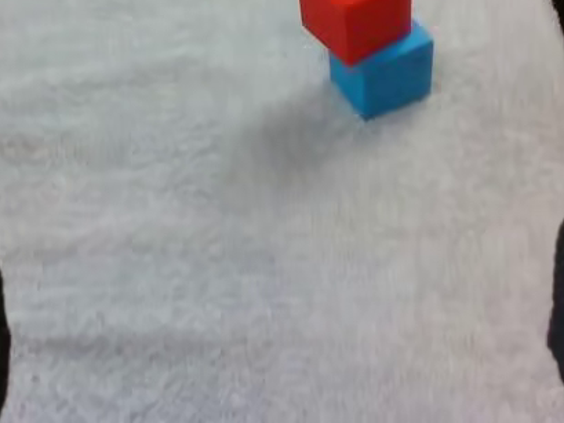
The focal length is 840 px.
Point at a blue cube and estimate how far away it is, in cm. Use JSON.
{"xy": [393, 77], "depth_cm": 39.4}
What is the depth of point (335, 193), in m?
0.381
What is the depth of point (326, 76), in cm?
43.5
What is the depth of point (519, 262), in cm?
34.4
